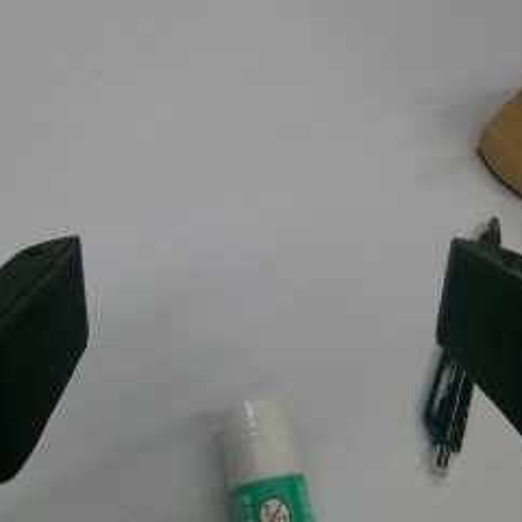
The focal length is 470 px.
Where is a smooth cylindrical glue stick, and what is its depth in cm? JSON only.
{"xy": [266, 479], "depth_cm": 14.9}
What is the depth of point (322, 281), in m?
0.22
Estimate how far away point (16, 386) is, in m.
0.07
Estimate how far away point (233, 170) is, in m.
0.25
